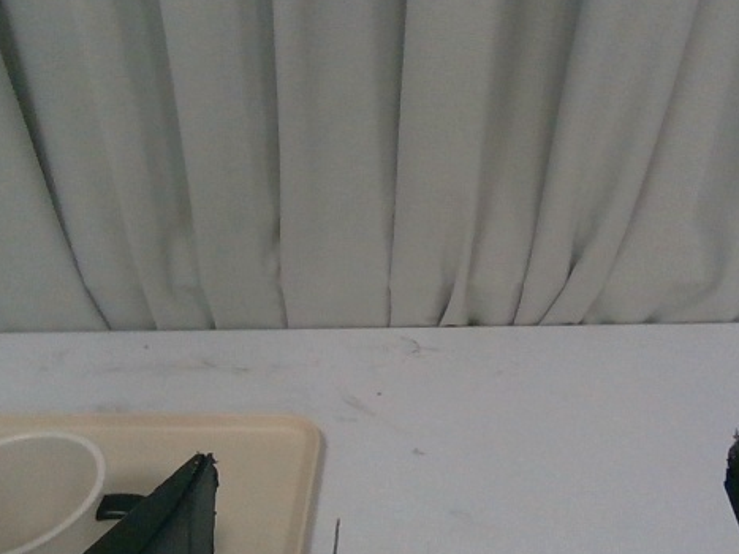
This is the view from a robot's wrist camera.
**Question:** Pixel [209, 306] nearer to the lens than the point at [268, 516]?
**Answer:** No.

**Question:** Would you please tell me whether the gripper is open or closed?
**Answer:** The gripper is open, with its dark fingers spread wide apart.

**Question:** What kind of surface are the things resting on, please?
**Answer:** A white, slightly marked tabletop

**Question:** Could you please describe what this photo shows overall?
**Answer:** A pale, slightly marked flat surface stands in front of a light grey pleated curtain. At the lower left there is a beige tray with rounded corners and a whitish, round-rimmed container, both partly cut off by the frame. Dark gripper fingers are visible at the lower left and at the right edge.

